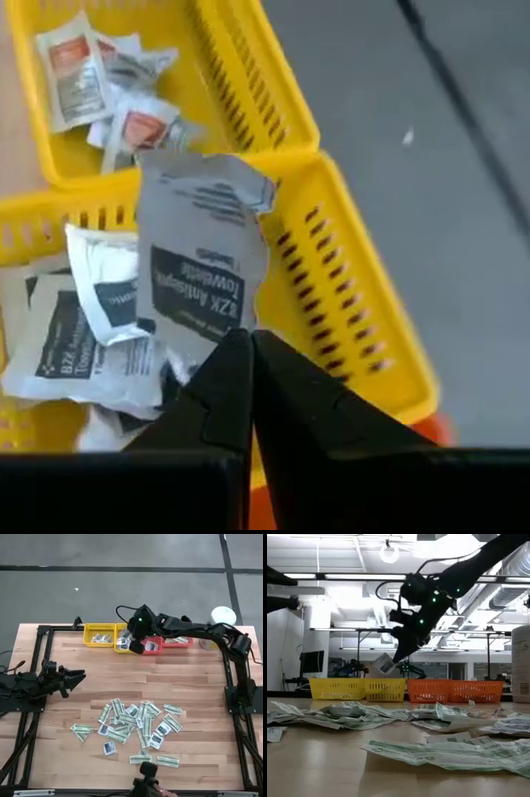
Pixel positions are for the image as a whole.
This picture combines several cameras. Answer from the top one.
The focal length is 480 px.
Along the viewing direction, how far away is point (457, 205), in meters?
1.081 m
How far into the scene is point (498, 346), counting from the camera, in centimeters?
97.6 cm
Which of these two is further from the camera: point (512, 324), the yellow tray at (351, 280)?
point (512, 324)
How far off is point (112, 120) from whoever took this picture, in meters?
0.226 m
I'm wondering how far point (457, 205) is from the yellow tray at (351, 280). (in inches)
37.9 in
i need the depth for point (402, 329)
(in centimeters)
18.6 cm
